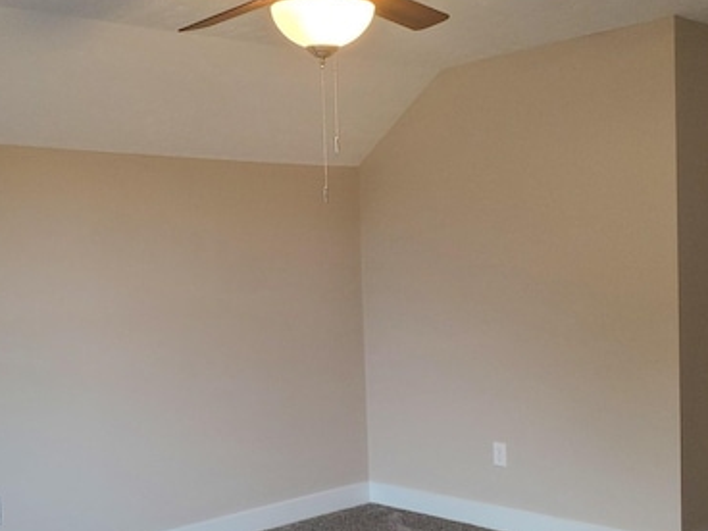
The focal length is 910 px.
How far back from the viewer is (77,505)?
3.86 m

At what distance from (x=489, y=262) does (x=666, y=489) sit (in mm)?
1322

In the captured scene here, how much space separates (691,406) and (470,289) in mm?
1190

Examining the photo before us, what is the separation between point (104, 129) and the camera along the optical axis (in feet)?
12.8

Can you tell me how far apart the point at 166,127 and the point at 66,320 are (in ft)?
3.19

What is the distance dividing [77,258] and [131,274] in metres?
0.28

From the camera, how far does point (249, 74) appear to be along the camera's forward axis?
406 centimetres

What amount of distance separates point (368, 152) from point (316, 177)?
0.33 metres

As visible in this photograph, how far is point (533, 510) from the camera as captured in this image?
432 centimetres

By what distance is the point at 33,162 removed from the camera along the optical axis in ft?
12.4

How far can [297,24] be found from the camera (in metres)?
2.33

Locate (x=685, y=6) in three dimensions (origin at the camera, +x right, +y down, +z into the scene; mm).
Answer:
(1283, -1001, 3667)

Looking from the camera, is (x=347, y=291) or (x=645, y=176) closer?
(x=645, y=176)

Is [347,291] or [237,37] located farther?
[347,291]

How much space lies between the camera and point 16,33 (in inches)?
129

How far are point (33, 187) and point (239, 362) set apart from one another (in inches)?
52.6

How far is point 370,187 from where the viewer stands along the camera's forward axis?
16.5ft

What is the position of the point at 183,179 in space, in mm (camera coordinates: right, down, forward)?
(-815, -408, 4310)

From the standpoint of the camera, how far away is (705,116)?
3.96 metres

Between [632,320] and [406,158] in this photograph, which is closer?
[632,320]

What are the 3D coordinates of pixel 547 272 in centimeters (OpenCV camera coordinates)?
(89, 3, 426)
